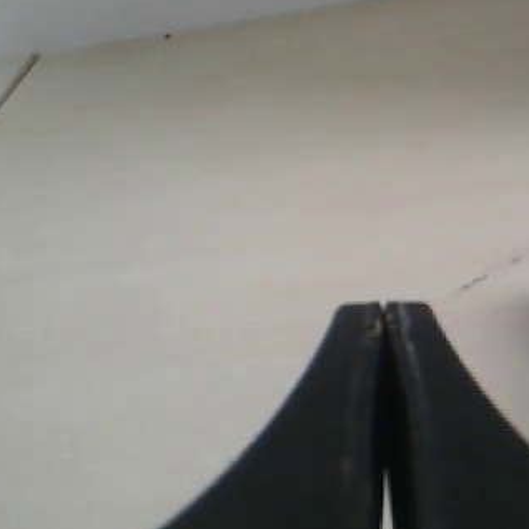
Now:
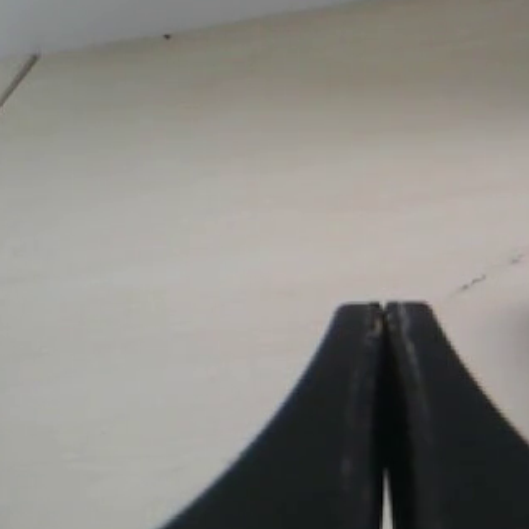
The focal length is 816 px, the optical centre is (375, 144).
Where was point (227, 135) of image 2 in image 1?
[226, 128]
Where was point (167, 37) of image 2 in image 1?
[167, 37]
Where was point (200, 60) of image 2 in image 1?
[203, 54]
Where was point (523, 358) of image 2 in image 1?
[509, 349]
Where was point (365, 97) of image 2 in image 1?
[364, 92]
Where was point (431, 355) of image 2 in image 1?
on the gripper
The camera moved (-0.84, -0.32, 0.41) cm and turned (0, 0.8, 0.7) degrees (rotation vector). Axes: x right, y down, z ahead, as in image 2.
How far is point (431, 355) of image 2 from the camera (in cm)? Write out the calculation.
Match in image 1: it moves with the camera, so can't triangulate
Estimated depth ≈ 9.8 cm
